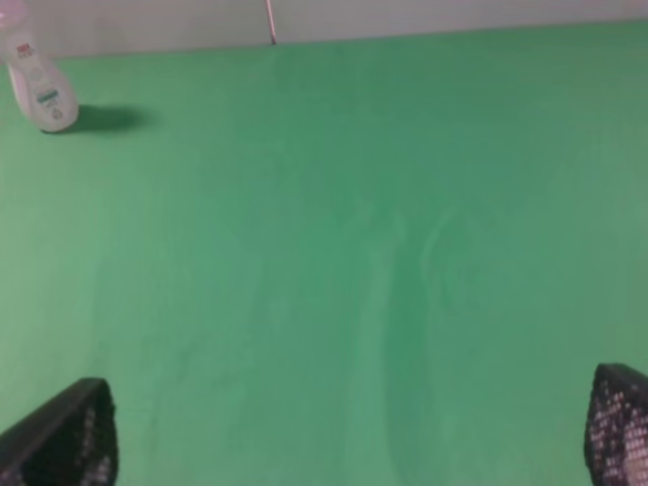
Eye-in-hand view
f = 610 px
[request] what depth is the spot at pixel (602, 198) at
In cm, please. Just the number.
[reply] 48.1
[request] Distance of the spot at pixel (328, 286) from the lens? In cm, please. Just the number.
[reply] 44.1
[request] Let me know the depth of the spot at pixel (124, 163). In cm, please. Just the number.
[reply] 54.3
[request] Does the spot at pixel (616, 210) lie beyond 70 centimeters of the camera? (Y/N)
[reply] N
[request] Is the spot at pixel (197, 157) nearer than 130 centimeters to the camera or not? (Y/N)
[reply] Y
